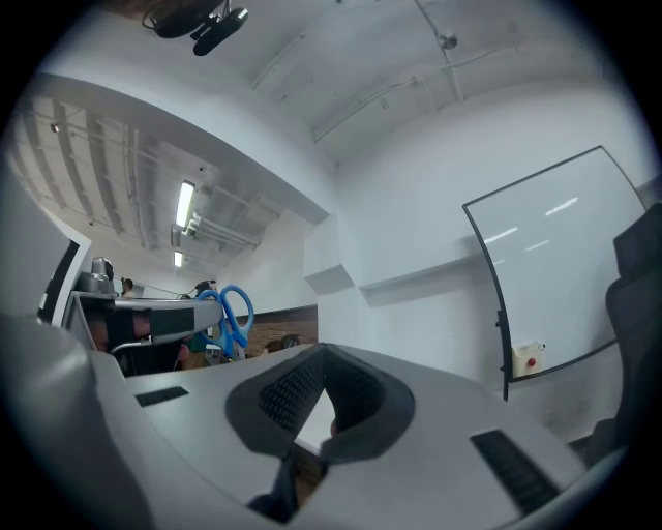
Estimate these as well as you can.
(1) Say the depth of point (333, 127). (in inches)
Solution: Depth: 54.6 in.
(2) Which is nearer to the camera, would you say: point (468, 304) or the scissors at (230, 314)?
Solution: The scissors at (230, 314) is closer.
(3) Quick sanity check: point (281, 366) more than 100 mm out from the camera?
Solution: No.
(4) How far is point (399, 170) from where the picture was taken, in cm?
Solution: The depth is 119.6 cm.
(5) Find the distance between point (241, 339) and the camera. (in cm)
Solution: Depth: 15.6 cm.
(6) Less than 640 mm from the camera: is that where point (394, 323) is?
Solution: No.
